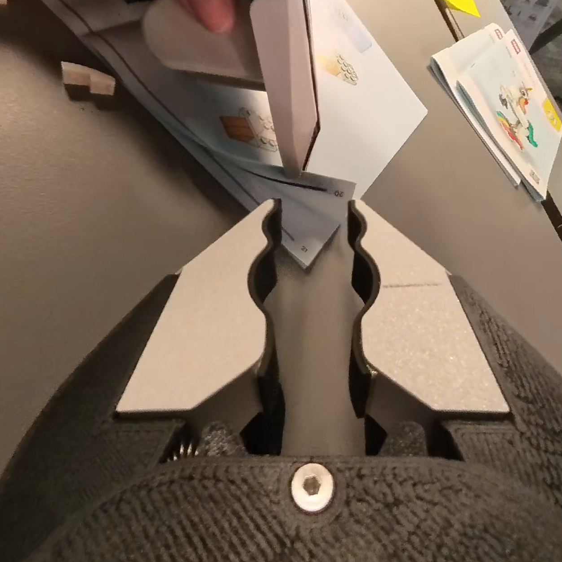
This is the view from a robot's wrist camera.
Question: How far does the camera sit from the point at x=431, y=103?
Answer: 0.249 meters

Question: Please give distance of the point at x=203, y=20 from the point at x=431, y=103.
Answer: 0.203 meters

Question: Determine the distance from the point at x=305, y=164 to the point at x=166, y=221.
Answer: 0.059 meters

Question: I need the actual distance from the point at x=383, y=229 to the point at x=287, y=211, not the on-screen one.
Answer: 0.063 meters

Question: How far away does the point at x=383, y=229 sit from the point where this was shot?
Answer: 0.110 meters

Question: Say the depth of the point at x=433, y=351.
Answer: 0.074 meters

